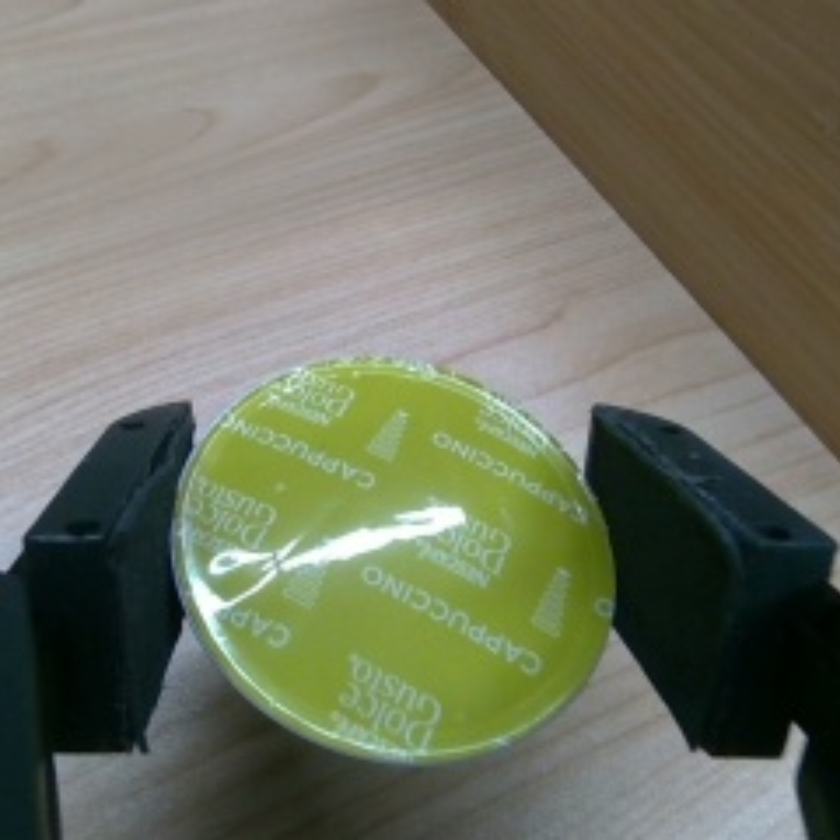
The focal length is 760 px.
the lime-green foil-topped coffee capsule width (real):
1.8 inches.
